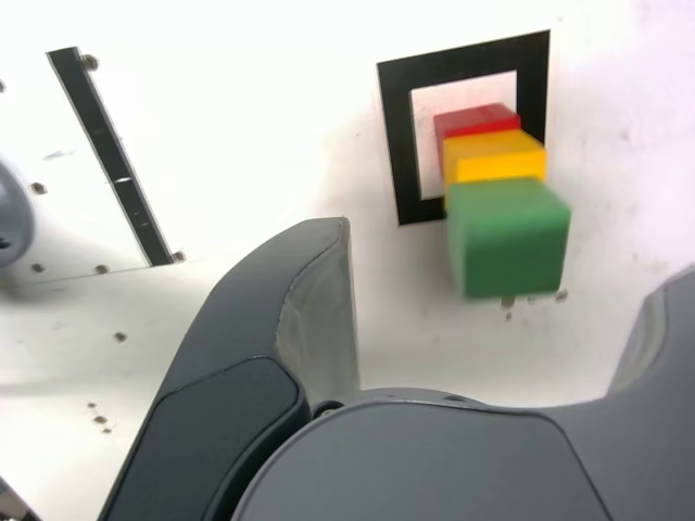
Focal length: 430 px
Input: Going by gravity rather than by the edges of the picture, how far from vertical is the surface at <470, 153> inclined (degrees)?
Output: 3
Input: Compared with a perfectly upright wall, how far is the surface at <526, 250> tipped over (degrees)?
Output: 87
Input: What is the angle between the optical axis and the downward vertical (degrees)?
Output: 30
